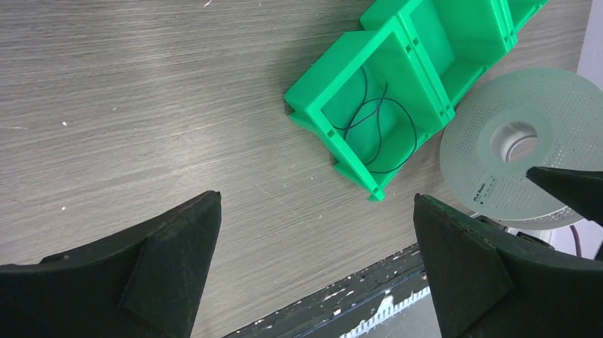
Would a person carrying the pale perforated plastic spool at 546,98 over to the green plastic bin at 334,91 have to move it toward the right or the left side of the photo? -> Left.
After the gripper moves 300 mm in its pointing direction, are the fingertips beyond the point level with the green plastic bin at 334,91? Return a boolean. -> True
